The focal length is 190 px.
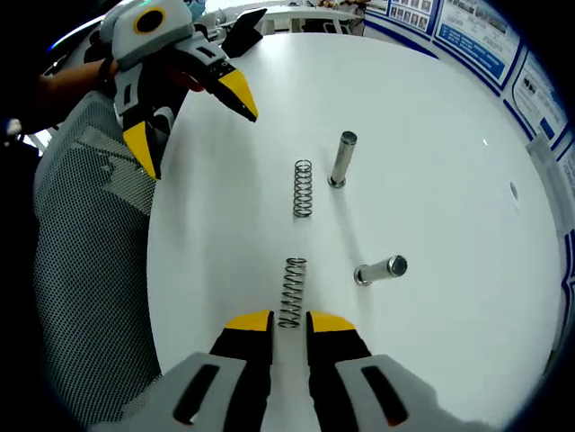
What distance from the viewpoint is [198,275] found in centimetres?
14.3

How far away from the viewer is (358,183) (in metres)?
0.167

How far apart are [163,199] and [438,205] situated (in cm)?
29.6

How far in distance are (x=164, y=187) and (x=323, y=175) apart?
6.85 inches

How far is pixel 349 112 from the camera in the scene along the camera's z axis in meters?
0.206

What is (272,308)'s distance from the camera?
13.3cm

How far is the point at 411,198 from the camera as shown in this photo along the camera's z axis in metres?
0.160

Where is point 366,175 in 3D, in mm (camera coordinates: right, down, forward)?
(73, -46, 170)

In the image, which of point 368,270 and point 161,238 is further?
point 161,238

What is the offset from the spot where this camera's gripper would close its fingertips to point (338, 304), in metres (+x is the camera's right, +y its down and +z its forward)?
(0.032, 0.000, 0.006)

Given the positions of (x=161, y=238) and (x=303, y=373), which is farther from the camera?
(x=161, y=238)

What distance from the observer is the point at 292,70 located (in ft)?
0.846

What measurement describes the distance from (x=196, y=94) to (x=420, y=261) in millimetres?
401

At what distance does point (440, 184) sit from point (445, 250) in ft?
0.255

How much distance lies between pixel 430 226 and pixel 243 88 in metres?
0.202

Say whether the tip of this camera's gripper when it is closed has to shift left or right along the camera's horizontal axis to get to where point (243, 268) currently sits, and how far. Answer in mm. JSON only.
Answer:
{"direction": "left", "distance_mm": 41}

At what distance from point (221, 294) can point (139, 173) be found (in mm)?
206

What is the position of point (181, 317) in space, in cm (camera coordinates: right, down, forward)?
(-9.5, 8.2, 13.0)

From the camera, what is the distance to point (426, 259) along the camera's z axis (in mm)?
138

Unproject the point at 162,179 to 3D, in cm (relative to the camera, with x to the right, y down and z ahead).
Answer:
(-15.3, -5.1, 18.4)

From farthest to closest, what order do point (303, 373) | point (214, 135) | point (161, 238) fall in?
1. point (214, 135)
2. point (161, 238)
3. point (303, 373)

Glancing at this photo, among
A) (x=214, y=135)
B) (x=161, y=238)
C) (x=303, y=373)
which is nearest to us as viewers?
(x=303, y=373)

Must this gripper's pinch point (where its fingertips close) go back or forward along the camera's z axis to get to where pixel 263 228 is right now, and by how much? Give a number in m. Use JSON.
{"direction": "forward", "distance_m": 0.030}

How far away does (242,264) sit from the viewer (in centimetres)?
14.6

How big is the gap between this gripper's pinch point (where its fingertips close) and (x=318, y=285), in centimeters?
2.5

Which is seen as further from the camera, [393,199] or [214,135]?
[214,135]

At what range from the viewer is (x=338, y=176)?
153 millimetres
